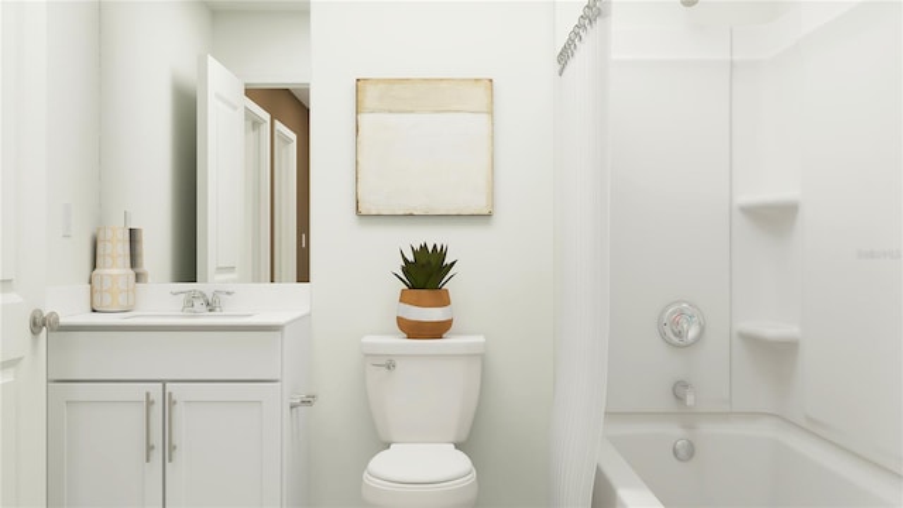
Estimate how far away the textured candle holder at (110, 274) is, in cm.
245.9
